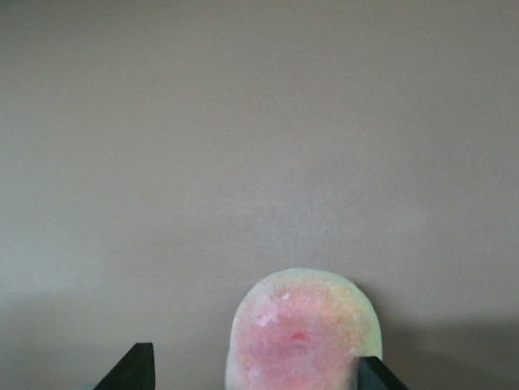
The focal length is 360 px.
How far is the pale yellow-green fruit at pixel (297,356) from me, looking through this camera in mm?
approx. 142 millimeters
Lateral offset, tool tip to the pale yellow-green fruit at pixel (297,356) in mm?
15 millimeters right
